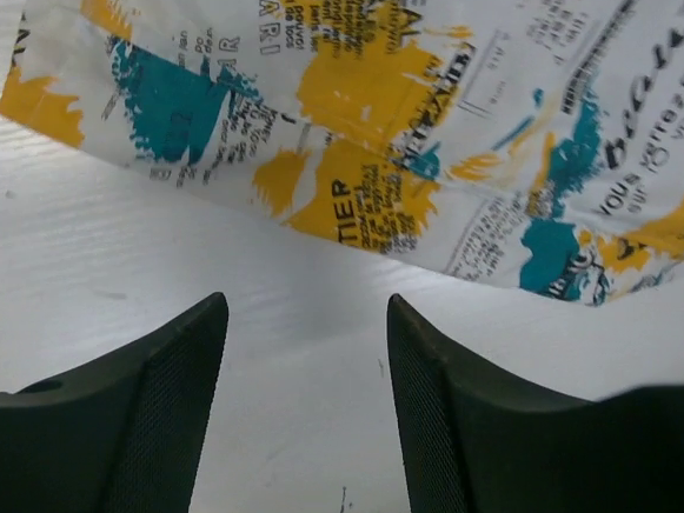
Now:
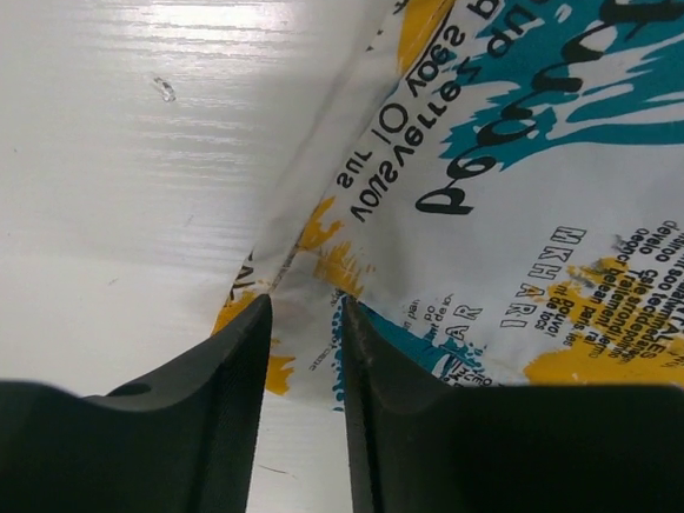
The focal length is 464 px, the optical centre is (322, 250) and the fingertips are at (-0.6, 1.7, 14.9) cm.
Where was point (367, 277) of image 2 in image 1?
[134, 16]
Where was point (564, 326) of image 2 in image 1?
[305, 33]
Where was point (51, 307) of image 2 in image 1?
out of view
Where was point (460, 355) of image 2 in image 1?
[238, 87]
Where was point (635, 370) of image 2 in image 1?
[373, 64]
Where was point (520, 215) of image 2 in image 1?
out of view
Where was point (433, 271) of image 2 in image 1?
[188, 2]
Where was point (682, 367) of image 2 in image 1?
[399, 49]
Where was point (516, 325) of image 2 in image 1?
[273, 51]
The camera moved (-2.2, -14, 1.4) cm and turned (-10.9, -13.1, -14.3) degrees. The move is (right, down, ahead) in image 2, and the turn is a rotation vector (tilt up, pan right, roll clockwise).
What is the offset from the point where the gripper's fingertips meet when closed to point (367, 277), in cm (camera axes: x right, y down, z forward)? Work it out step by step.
Same point in image 1: (134, 16)
Lens distortion: small
With the camera's turn undone = (134, 16) rotated by (10.9, 13.1, 14.3) degrees = (310, -122)
Parallax in y = -122 − 277 = -399 px
Pixels from centre = -122 − 250 = -372 px
Depth = (focal length × move down − pixels from centre × move ahead) ÷ parallax = (464 × (-14) − (-372) × 1.4) ÷ (-399) = (-6496 − (-520.8)) ÷ (-399) = -5975.2 ÷ (-399) = 15.0 cm
Right of the camera = (x − centre x) × depth ÷ focal length = (367 − 322) × 15.0 ÷ 464 = 1.5 cm
Down from the camera = (y − centre y) × depth ÷ focal length = (277 − 250) × 15.0 ÷ 464 = 0.9 cm
From the fingertips = (right, down, depth) − fingertips = (1.5, 0.9, 15.0) − (-0.6, 1.7, 14.9) = (2.1, -0.8, 0.1) cm
Between the fingers? maybe
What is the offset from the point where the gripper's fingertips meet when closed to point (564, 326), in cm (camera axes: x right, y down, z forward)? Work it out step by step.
Same point in image 1: (305, 33)
Lens distortion: small
With the camera's turn undone = (305, 33) rotated by (10.9, 13.1, 14.3) degrees = (492, -79)
Parallax in y = -79 − 326 = -405 px
Pixels from centre = -79 − 250 = -329 px
Depth = (focal length × move down − pixels from centre × move ahead) ÷ parallax = (464 × (-14) − (-329) × 1.4) ÷ (-405) = (-6496 − (-460.6)) ÷ (-405) = -6035.4 ÷ (-405) = 14.9 cm
Right of the camera = (x − centre x) × depth ÷ focal length = (564 − 322) × 14.9 ÷ 464 = 7.8 cm
Down from the camera = (y − centre y) × depth ÷ focal length = (326 − 250) × 14.9 ÷ 464 = 2.4 cm
From the fingertips = (right, down, depth) − fingertips = (7.8, 2.4, 14.9) − (-0.6, 1.7, 14.9) = (8.4, 0.7, 0.0) cm
Between the fingers? no
